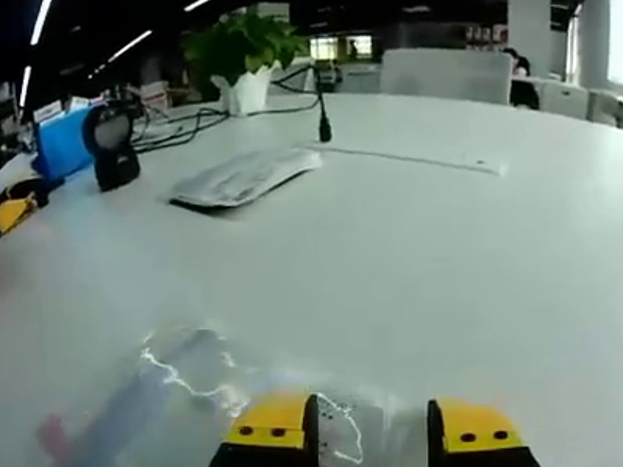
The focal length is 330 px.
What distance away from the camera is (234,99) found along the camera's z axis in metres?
0.888

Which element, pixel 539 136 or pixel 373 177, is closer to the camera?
pixel 373 177

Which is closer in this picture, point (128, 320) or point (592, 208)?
point (128, 320)

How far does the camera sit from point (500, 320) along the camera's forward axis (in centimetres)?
14.7

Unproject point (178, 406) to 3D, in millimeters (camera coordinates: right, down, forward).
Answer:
(-67, 79, 132)

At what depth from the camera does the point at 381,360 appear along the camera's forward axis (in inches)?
5.61

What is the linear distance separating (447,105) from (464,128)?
0.284 metres

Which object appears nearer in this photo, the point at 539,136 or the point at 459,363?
the point at 459,363

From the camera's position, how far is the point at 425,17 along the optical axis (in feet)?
13.652

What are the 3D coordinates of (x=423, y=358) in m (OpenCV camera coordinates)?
(0.050, 0.058, 0.138)

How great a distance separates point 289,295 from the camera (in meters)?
0.194

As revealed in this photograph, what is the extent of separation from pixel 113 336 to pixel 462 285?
0.223 meters

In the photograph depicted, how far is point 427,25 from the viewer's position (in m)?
4.217

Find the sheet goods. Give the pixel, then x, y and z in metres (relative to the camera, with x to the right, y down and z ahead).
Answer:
(338,438), at (0.006, 0.079, 0.110)

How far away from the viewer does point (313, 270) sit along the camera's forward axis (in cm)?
21.2

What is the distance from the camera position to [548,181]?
11.41 inches

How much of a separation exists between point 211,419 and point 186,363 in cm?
4.0

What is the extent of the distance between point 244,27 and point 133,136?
43.8 centimetres
